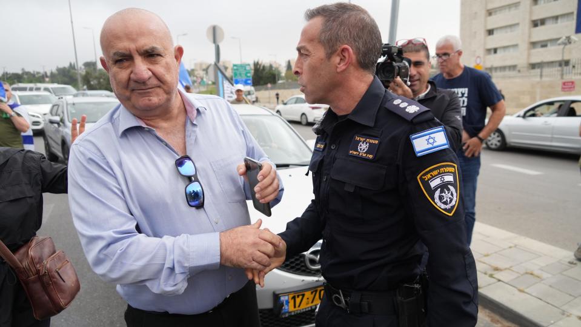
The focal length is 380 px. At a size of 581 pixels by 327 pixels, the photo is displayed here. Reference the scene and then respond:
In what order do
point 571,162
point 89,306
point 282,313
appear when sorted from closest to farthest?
point 282,313
point 89,306
point 571,162

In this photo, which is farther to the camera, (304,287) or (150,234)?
(304,287)

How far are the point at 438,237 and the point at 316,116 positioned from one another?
646 inches

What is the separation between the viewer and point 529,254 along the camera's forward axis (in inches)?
156

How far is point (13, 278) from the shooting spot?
191 centimetres

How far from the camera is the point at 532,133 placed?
32.3ft

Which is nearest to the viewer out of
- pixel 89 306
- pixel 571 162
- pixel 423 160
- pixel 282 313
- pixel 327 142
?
pixel 423 160

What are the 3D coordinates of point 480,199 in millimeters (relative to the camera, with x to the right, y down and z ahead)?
(3195, 607, 6395)

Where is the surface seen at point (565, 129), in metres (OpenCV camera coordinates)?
(6.56, -0.80, 9.05)

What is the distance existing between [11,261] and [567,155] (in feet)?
38.9

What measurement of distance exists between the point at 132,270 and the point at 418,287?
1107mm

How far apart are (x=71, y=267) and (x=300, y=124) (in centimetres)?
1776

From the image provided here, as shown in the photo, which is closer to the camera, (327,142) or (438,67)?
(327,142)

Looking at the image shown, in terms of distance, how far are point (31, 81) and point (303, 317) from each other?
7337 centimetres

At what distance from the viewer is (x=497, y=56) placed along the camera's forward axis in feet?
161

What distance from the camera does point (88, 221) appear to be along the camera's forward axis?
140 cm

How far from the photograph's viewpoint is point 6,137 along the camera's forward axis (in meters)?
5.04

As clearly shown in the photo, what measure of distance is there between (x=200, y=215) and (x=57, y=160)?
30.1 feet

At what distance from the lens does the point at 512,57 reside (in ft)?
155

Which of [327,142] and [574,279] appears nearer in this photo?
[327,142]

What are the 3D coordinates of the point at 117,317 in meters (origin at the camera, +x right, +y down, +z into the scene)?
(-1.45, 1.29, 3.18)

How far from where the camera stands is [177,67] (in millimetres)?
1731

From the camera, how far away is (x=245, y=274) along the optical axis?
69.9 inches
